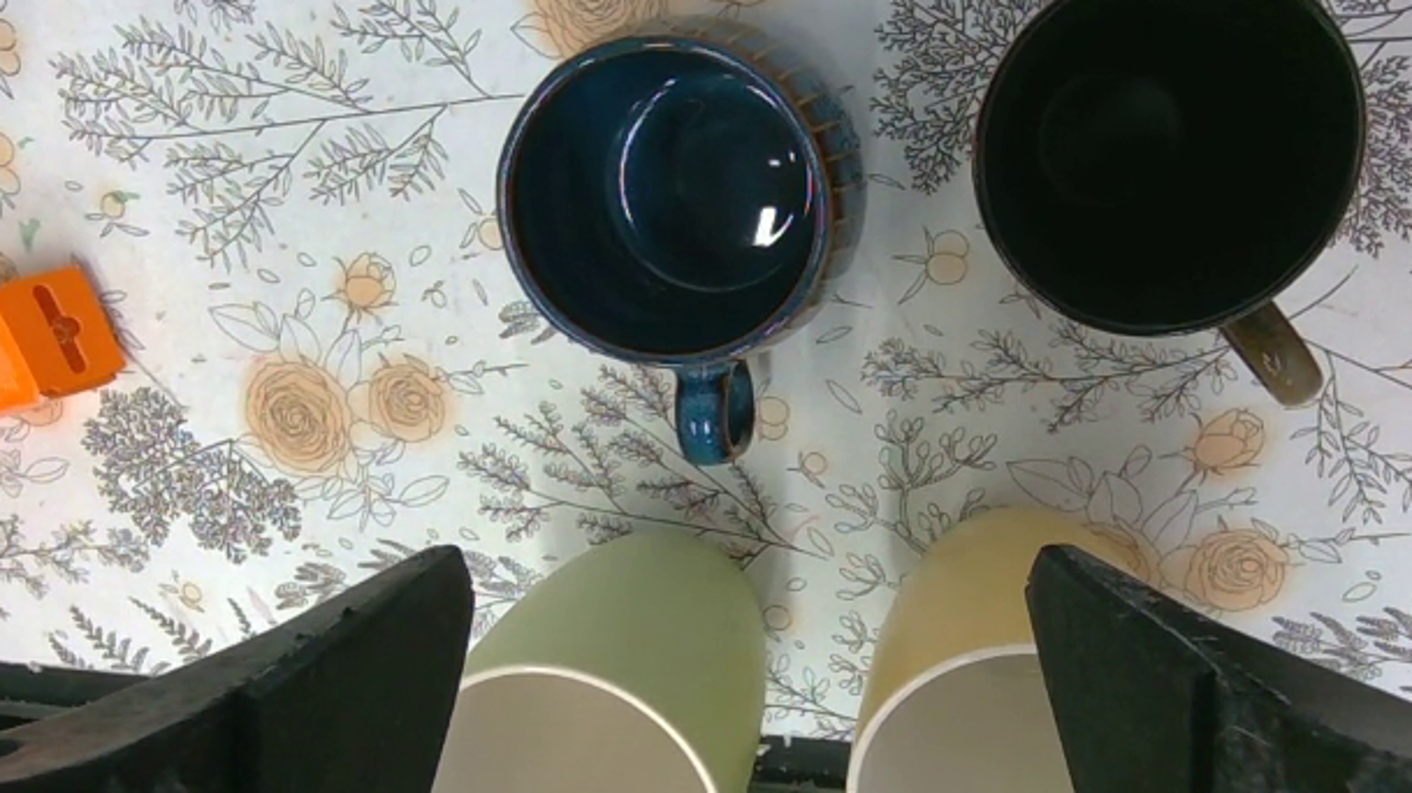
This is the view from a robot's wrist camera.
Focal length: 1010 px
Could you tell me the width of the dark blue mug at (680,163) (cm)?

8.2 centimetres

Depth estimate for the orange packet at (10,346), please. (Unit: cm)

It's about 31.0 centimetres away.

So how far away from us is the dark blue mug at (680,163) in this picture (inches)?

Its depth is about 11.0 inches.

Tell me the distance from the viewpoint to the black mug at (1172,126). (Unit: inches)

Estimated at 9.8 inches.

